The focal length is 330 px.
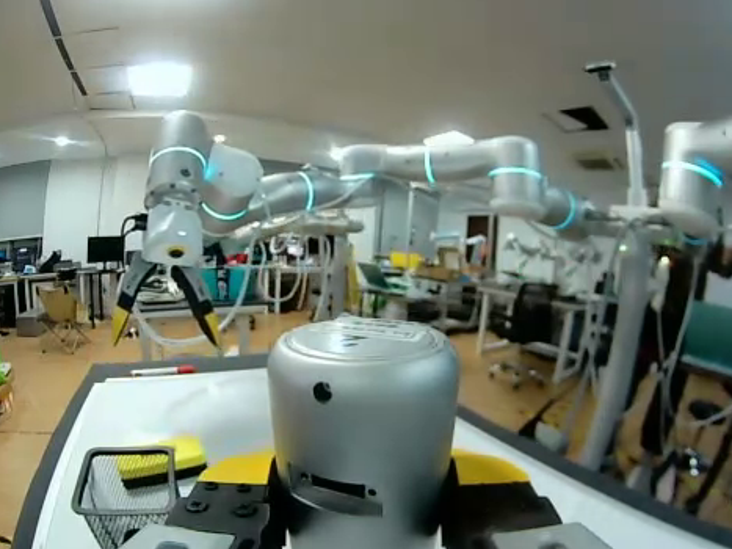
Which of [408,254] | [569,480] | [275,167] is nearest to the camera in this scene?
[569,480]

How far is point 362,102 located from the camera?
329.0 centimetres

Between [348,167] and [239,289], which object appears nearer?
[348,167]

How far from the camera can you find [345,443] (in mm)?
65

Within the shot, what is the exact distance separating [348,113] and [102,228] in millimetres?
3848

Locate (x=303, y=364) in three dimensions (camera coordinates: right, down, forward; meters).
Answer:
(-0.014, 0.020, 0.070)

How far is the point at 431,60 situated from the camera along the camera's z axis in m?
2.317

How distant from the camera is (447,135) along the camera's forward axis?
3955mm

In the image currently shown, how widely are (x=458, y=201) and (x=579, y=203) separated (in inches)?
192.04

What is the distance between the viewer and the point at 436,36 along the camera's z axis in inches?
77.52

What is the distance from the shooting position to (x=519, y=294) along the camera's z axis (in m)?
2.665

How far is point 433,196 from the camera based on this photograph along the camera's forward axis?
538.6cm

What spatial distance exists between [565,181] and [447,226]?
218.0 centimetres

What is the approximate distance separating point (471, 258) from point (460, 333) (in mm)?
1590

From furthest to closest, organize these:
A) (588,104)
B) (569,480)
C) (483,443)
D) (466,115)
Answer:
(466,115), (588,104), (483,443), (569,480)

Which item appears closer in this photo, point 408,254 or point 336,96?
point 336,96

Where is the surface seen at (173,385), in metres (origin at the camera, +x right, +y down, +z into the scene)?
(-0.360, 0.196, 0.516)

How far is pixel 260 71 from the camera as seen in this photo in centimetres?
256.1

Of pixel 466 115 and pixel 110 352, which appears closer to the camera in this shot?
pixel 110 352

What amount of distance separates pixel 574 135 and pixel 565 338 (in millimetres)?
2335

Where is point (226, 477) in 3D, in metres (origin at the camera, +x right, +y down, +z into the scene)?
(-0.040, 0.057, 0.075)

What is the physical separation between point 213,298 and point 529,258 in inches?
128.29

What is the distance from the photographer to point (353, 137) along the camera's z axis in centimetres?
437.8
